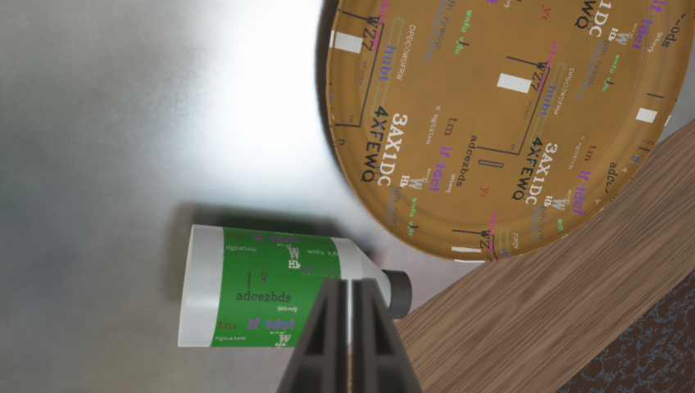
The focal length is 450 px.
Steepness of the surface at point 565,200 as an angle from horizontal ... 22°
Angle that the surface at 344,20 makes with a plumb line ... 56°
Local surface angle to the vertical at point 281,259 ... 30°
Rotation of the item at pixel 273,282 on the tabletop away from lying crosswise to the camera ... 14°
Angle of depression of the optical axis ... 62°
